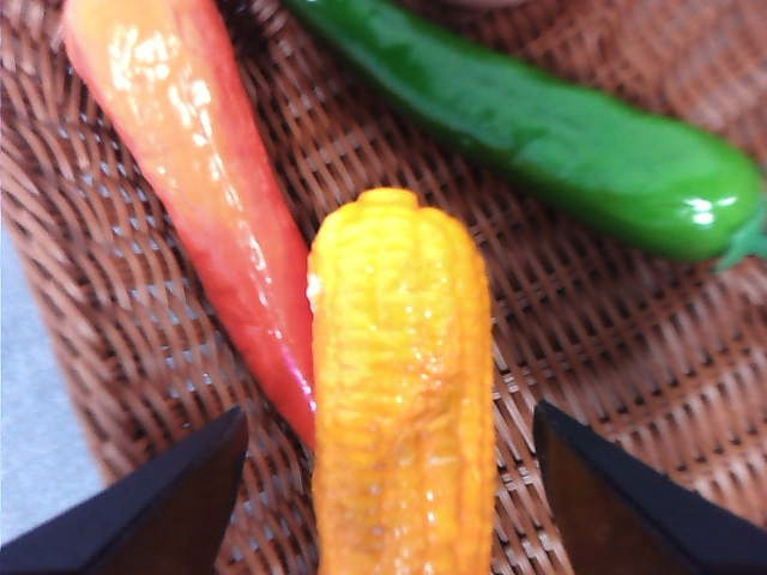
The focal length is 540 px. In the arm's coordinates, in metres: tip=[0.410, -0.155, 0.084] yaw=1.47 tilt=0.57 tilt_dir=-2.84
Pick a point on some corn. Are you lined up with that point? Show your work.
Corn: pixel (403, 482)
Where the gripper would land: (397, 418)
Gap right in the image ≈ 0.001 m
Gap up in the image ≈ -0.014 m
Image right, in the arm's axes = (cos(yaw), sin(yaw)) = (cos(1.47), sin(1.47)) = (0.101, 0.995)
Image up, in the arm's axes = (-sin(yaw), cos(yaw)) = (-0.995, 0.101)
Move = gap right × image right + gap up × image up = 0.001 × (0.101, 0.995) + (-0.014) × (-0.995, 0.101) = (0.014, 0.000) m
Goal = tip + move = (0.410, -0.155) + (0.014, 0.000) = (0.424, -0.155) m
Distance to move = √(0.014² + 0.000²) = 0.014 m
Lined up (within 0.02 m)? 0.014 < 0.02, so yes
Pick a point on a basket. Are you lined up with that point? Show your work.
Basket: pixel (645, 346)
Where the gripper would land: (397, 418)
Gap right in the image ≈ 0.062 m
Gap up in the image ≈ 0.017 m
Image right, in the arm's axes = (cos(yaw), sin(yaw)) = (cos(1.47), sin(1.47)) = (0.101, 0.995)
Image up, in the arm's axes = (-sin(yaw), cos(yaw)) = (-0.995, 0.101)
Move = gap right × image right + gap up × image up = 0.062 × (0.101, 0.995) + 0.017 × (-0.995, 0.101) = (-0.011, 0.063) m
Goal = tip + move = (0.410, -0.155) + (-0.011, 0.063) = (0.399, -0.092) m
Distance to move = √((-0.011)² + 0.063²) = 0.064 m
Lined up (within 0.02 m)? 0.064 ≥ 0.02, so no
